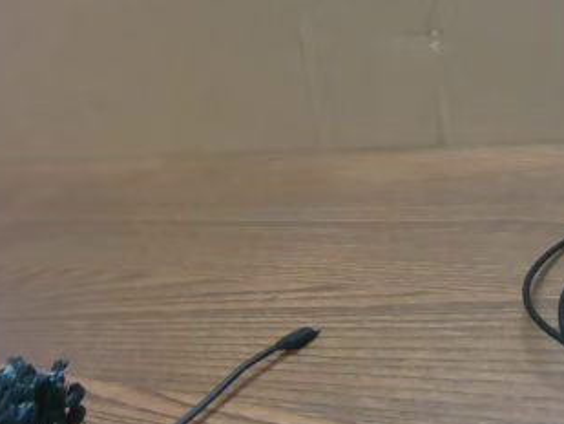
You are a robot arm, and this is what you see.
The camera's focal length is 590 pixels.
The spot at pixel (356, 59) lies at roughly 632 mm from the camera.
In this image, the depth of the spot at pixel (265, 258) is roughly 515 mm.
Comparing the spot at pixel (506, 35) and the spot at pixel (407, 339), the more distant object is the spot at pixel (506, 35).
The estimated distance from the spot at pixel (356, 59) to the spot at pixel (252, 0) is 135 mm.
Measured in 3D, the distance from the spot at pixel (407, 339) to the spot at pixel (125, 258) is 305 mm.
